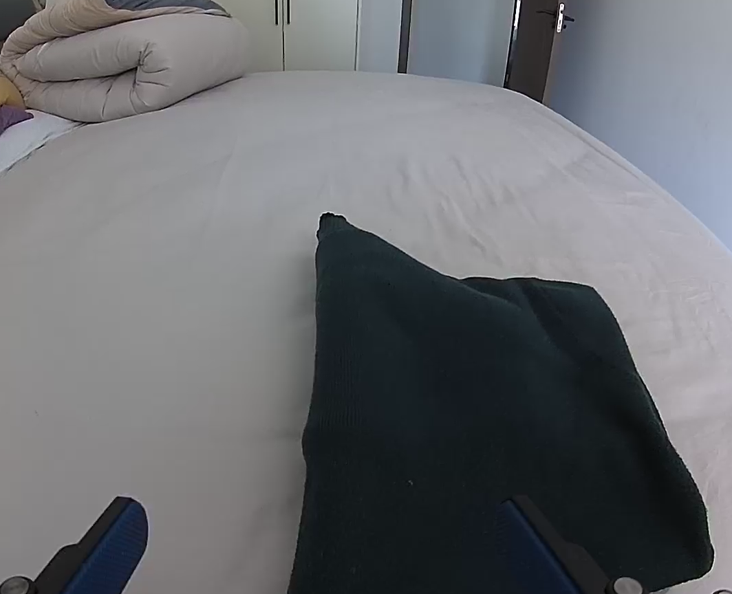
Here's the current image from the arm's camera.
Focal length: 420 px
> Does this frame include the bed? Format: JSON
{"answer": true}
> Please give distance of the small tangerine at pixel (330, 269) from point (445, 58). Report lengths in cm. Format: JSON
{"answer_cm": null}
